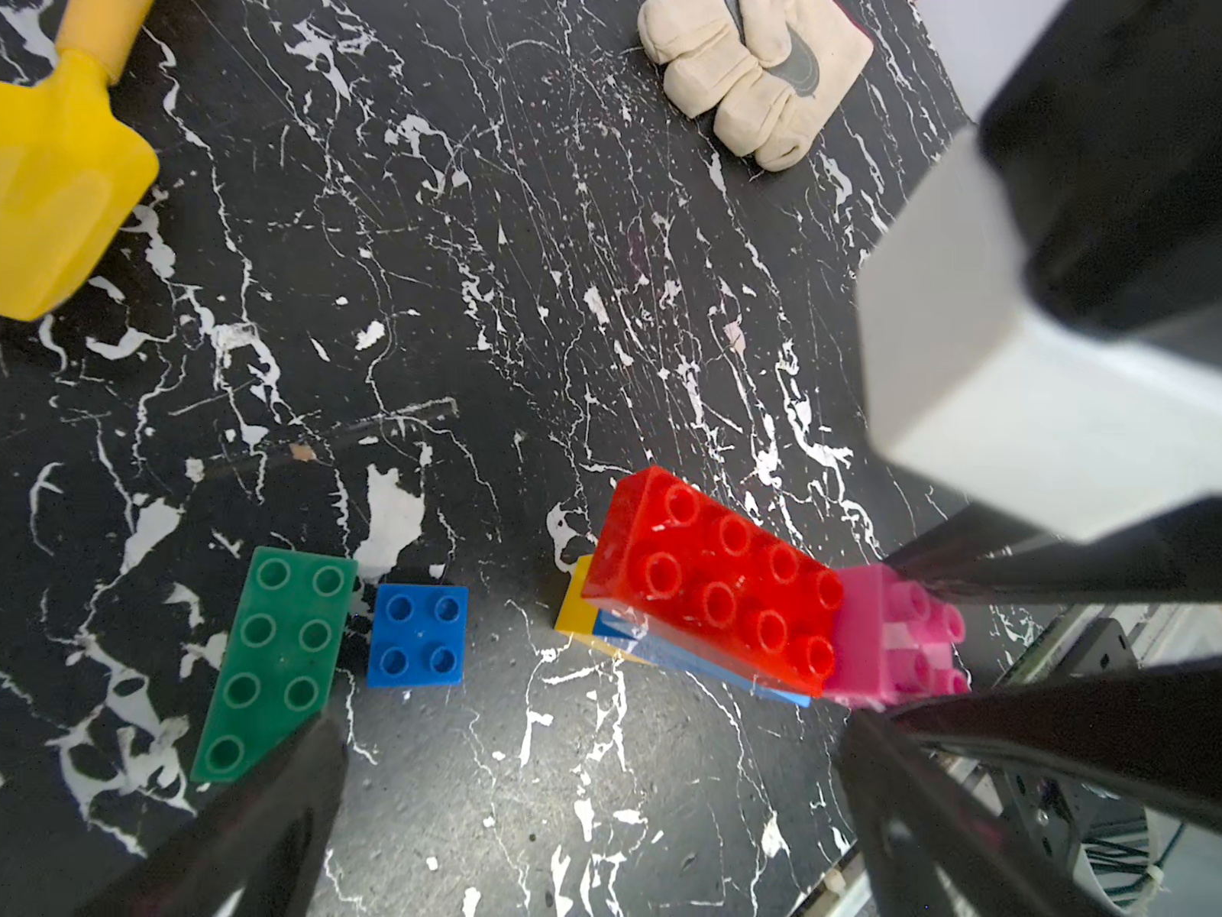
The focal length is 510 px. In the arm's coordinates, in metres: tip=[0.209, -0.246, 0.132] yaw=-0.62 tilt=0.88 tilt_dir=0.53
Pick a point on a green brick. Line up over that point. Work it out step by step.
Green brick: pixel (273, 682)
Going straight down, the gripper lands at: (458, 679)
Gap right in the picture ~ -0.060 m
Gap up in the picture ~ 0.003 m
Picture right, in the arm's axes = (cos(yaw), sin(yaw)) = (cos(-0.62), sin(-0.62)) = (0.814, -0.581)
Picture up, in the arm's axes = (-sin(yaw), cos(yaw)) = (0.581, 0.814)
Move = gap right * picture right + gap up * picture up = -0.060 * (0.814, -0.581) + 0.003 * (0.581, 0.814) = (-0.047, 0.037) m
Goal = tip + move = (0.209, -0.246) + (-0.047, 0.037) = (0.162, -0.209) m
Length of the move = sqrt((-0.047)**2 + 0.037**2) = 0.060 m
Lined up to begin with (within 0.02 m)? 0.060 >= 0.02, so no
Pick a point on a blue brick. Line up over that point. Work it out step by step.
Blue brick: pixel (416, 651)
Going straight down, the gripper lands at: (458, 679)
Gap right in the picture ~ -0.019 m
Gap up in the picture ~ 0.011 m
Picture right, in the arm's axes = (cos(yaw), sin(yaw)) = (cos(-0.62), sin(-0.62)) = (0.814, -0.581)
Picture up, in the arm's axes = (-sin(yaw), cos(yaw)) = (0.581, 0.814)
Move = gap right * picture right + gap up * picture up = -0.019 * (0.814, -0.581) + 0.011 * (0.581, 0.814) = (-0.009, 0.020) m
Goal = tip + move = (0.209, -0.246) + (-0.009, 0.020) = (0.200, -0.226) m
Length of the move = sqrt((-0.009)**2 + 0.020**2) = 0.022 m
Lined up to begin with (within 0.02 m)? 0.022 >= 0.02, so no
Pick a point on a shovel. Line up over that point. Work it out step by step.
Shovel: pixel (14, 173)
Going straight down, the gripper lands at: (458, 679)
Gap right in the picture ~ -0.161 m
Gap up in the picture ~ 0.154 m
Picture right, in the arm's axes = (cos(yaw), sin(yaw)) = (cos(-0.62), sin(-0.62)) = (0.814, -0.581)
Picture up, in the arm's axes = (-sin(yaw), cos(yaw)) = (0.581, 0.814)
Move = gap right * picture right + gap up * picture up = -0.161 * (0.814, -0.581) + 0.154 * (0.581, 0.814) = (-0.042, 0.219) m
Goal = tip + move = (0.209, -0.246) + (-0.042, 0.219) = (0.167, -0.027) m
Length of the move = sqrt((-0.042)**2 + 0.219**2) = 0.223 m
Lined up to begin with (within 0.02 m)? 0.223 >= 0.02, so no
